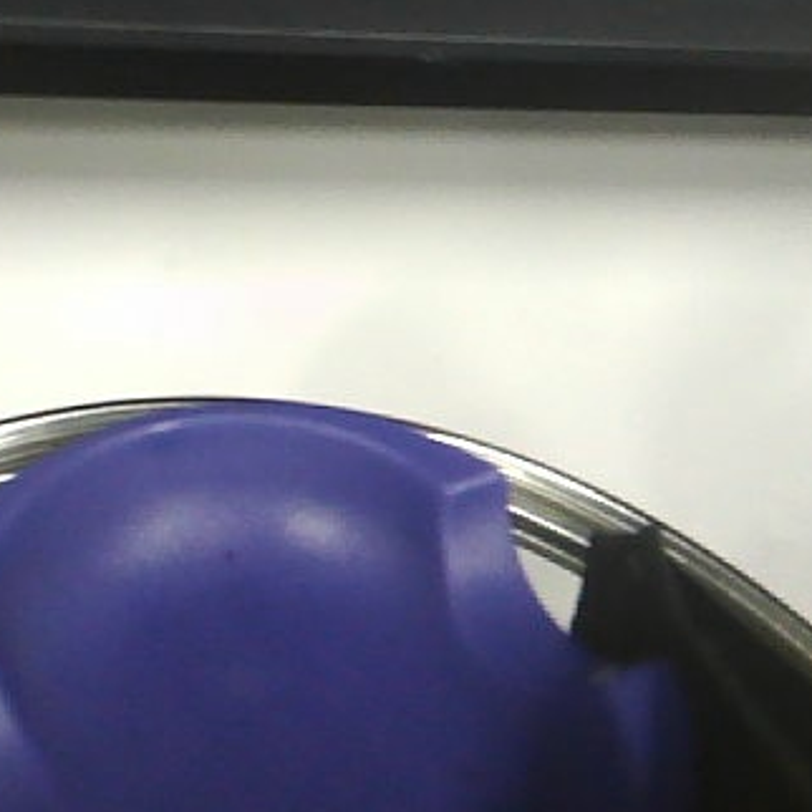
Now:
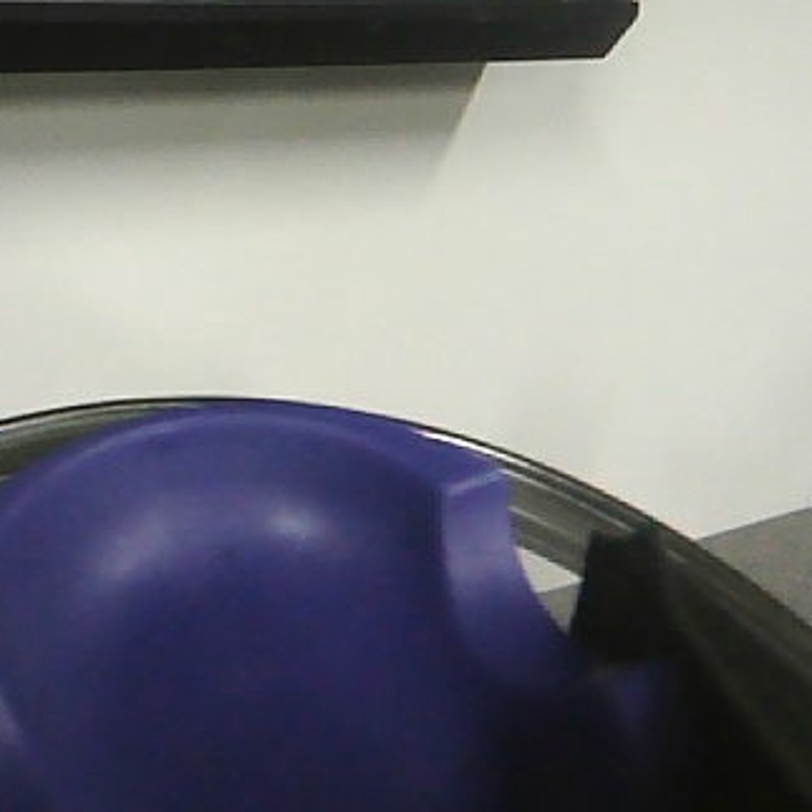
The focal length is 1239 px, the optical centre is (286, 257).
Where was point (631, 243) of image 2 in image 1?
out of view
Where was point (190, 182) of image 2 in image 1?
[784, 228]
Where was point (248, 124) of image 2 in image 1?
out of view
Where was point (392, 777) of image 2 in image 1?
moved
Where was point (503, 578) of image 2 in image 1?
on the gripper
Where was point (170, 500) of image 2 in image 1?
moved
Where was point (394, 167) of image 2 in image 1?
out of view
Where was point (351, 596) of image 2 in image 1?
moved
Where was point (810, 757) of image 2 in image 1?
on the gripper
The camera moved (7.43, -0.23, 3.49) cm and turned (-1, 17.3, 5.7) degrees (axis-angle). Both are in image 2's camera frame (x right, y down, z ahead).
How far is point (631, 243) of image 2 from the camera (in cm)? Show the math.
In image 1: out of view, so can't triangulate
Depth ≈ 61.2 cm
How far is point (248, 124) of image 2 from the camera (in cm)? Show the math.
In image 1: out of view, so can't triangulate
Depth ≈ 48.2 cm
